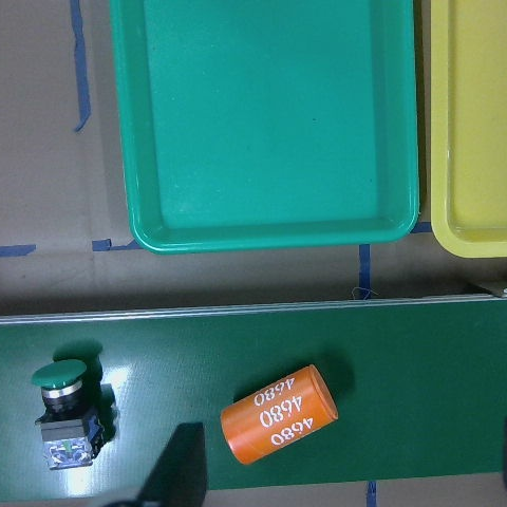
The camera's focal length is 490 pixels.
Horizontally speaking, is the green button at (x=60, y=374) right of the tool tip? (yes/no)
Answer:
no
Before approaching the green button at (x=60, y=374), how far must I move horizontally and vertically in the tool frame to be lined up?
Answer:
left 20.8 centimeters, down 5.9 centimeters
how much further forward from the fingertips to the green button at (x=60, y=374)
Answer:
about 21.2 centimeters
